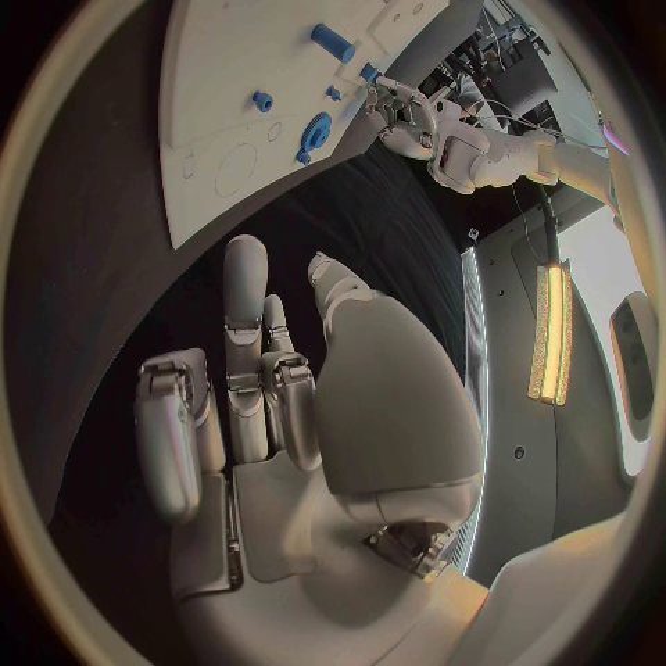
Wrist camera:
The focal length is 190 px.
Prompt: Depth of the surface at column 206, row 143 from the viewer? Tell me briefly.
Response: Roughly 124 millimetres from the viewpoint.

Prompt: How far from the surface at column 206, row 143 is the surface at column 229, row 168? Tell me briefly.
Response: Around 56 millimetres.

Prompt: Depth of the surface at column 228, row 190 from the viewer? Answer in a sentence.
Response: It's about 205 millimetres away.

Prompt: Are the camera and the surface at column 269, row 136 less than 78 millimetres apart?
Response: No.

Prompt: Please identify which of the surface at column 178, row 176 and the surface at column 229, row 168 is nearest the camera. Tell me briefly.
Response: Looks like the surface at column 178, row 176.

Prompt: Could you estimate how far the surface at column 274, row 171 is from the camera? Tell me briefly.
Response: Somewhere near 261 millimetres.

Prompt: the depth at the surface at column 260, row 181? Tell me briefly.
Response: 251 millimetres.

